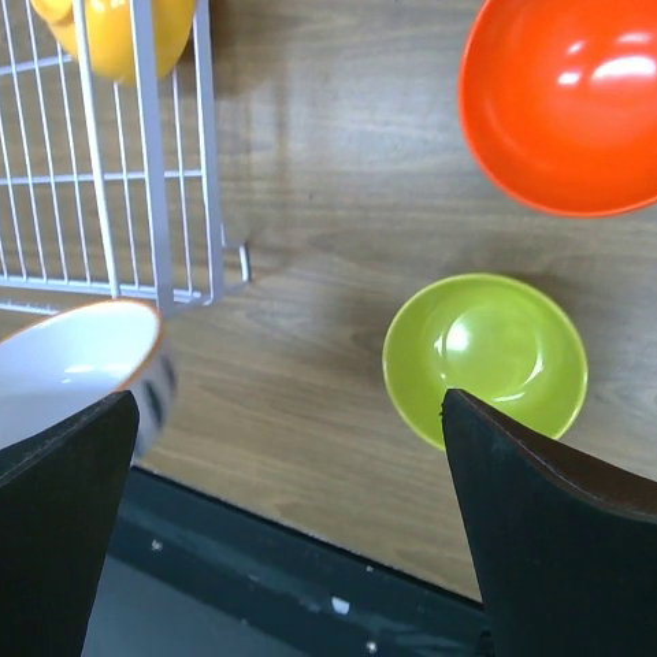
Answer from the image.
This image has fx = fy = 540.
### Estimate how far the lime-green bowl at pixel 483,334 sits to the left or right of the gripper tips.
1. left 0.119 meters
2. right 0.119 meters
2. right 0.119 meters

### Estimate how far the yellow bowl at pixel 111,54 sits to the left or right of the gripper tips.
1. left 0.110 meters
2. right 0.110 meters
1. left 0.110 meters

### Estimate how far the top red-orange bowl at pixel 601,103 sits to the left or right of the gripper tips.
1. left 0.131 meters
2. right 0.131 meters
2. right 0.131 meters

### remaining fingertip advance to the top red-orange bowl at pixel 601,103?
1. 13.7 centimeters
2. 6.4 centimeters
1. 13.7 centimeters

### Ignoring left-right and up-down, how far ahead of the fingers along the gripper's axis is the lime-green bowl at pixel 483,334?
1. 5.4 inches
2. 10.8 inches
1. 5.4 inches

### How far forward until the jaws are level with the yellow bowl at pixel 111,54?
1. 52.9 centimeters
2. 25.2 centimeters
2. 25.2 centimeters

